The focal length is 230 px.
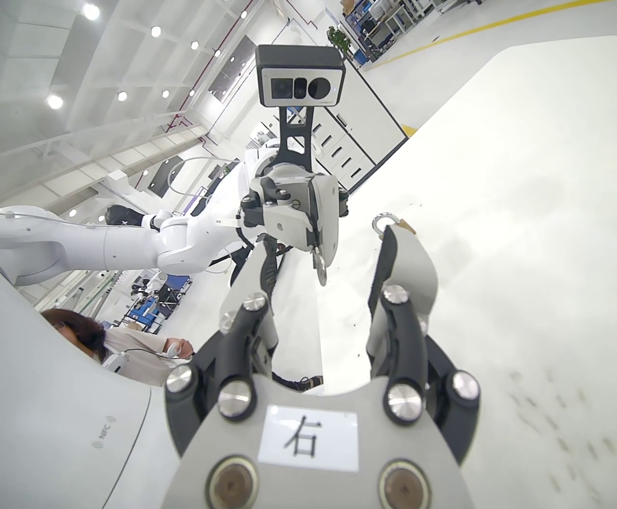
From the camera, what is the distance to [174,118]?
5437 millimetres

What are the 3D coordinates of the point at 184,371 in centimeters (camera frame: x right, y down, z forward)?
(-4.0, 4.1, 7.1)

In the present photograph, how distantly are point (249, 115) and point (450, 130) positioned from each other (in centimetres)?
600.1

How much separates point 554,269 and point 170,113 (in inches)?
273.30

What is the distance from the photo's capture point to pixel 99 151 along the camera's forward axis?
417.2cm

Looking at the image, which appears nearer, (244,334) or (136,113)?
(244,334)

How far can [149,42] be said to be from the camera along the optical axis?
3488mm

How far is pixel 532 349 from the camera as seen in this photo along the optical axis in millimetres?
165

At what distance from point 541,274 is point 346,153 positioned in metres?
2.13

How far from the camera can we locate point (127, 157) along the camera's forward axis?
4582mm

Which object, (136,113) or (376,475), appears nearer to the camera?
(376,475)

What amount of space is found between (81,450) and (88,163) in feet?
18.58

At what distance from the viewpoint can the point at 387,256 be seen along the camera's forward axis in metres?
0.10

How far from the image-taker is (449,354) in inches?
8.28

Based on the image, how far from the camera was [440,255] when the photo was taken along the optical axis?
0.28 meters

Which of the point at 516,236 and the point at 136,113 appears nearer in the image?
the point at 516,236

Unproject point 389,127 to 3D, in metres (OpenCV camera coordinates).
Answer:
(0.704, -1.051, 2.047)
